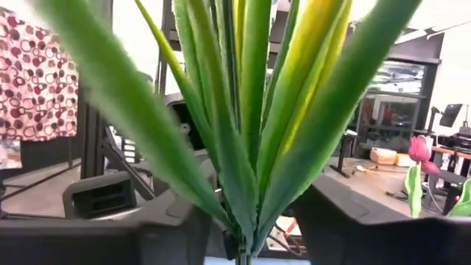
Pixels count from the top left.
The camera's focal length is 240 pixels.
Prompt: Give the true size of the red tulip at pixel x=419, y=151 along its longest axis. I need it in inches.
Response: 1.8 inches

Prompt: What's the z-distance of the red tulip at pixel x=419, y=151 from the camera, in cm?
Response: 42.0 centimeters

